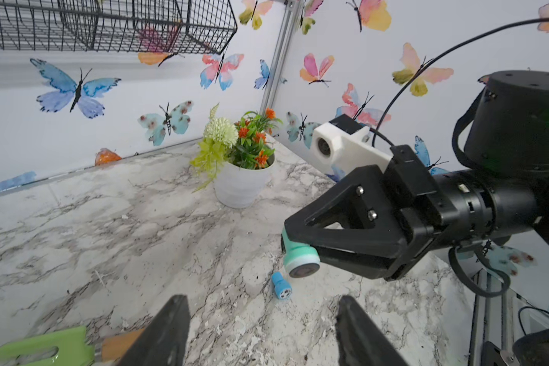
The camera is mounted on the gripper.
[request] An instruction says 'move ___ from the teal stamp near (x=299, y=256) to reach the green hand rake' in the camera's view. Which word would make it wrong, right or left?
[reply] right
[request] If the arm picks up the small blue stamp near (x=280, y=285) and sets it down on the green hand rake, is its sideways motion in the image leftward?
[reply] yes
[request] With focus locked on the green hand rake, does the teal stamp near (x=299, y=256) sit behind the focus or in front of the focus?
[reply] in front of the focus
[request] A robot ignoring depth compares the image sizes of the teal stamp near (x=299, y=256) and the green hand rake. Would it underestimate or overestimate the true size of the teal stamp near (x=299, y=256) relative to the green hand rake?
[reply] overestimate
